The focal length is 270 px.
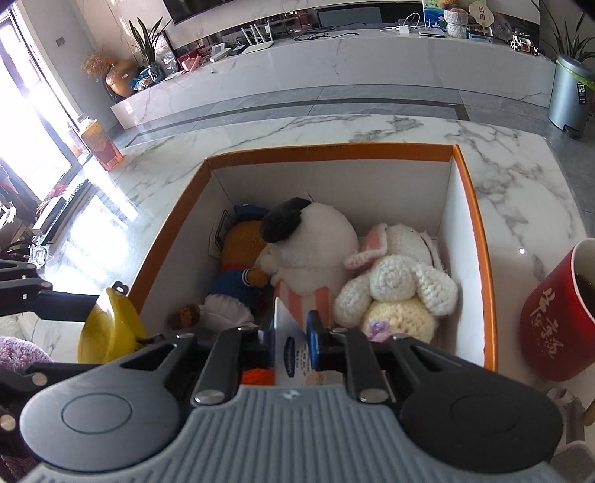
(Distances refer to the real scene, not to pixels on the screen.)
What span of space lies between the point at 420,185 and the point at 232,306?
0.588 feet

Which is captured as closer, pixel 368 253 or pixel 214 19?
pixel 368 253

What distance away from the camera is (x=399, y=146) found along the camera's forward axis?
184mm

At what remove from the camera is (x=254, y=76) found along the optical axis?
4.990ft

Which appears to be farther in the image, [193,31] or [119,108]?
[119,108]

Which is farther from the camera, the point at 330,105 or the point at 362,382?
the point at 330,105

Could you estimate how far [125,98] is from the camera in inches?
75.26

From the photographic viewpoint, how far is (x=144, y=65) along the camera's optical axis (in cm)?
177.6

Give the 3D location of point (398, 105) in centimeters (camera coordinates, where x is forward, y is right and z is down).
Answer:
(116.2, 52.0, -70.9)

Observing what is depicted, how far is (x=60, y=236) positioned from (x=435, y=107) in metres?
1.546

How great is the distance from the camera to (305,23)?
1.369 m

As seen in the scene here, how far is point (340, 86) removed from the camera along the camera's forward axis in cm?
141.9

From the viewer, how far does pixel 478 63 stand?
0.973 metres

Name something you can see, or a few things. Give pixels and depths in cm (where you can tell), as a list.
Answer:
- thin white packet (288, 349)
- red mug (554, 312)
- cream knitted rabbit (398, 286): 16.5 cm
- black cap (284, 221): 19.0 cm

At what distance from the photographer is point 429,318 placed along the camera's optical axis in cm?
16.1

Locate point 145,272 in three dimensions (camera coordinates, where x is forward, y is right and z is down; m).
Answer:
(0.178, -0.104, 0.016)

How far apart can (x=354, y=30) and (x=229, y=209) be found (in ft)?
5.445

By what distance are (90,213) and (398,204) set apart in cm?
62.5
